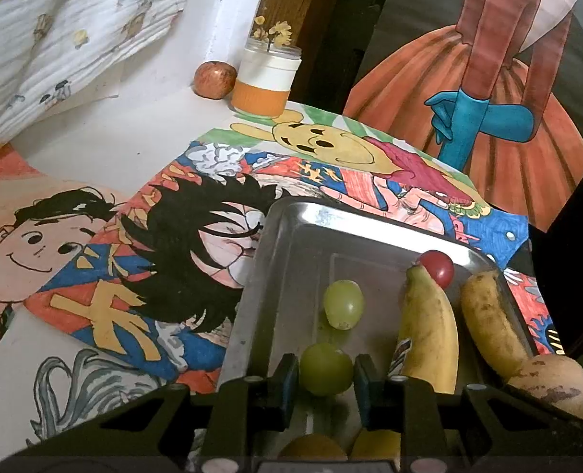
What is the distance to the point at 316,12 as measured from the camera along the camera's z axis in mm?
538

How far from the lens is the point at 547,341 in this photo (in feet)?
0.769

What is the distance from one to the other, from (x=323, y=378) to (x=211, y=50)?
565 millimetres

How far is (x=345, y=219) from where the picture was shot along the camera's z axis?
0.287m

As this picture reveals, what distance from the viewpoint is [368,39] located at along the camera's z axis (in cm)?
65.7

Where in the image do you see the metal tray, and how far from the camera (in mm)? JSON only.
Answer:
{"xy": [302, 253], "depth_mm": 248}

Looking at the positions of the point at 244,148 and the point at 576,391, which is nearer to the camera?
the point at 576,391

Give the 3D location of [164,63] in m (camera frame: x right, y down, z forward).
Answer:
(-0.179, -0.244, 0.434)

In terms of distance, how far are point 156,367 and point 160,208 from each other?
135 millimetres

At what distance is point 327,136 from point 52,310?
16.12 inches

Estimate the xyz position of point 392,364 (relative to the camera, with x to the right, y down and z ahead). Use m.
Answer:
(0.053, 0.067, 0.173)

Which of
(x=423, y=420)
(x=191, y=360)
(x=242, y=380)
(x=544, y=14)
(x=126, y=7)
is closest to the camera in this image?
(x=423, y=420)

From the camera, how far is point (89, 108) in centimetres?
33.0

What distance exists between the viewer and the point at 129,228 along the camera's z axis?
0.720 feet

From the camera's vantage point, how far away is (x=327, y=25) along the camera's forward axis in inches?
25.78

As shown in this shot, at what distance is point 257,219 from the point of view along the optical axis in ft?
0.886

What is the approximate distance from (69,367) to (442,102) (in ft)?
2.547

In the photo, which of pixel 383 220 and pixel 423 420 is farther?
pixel 383 220
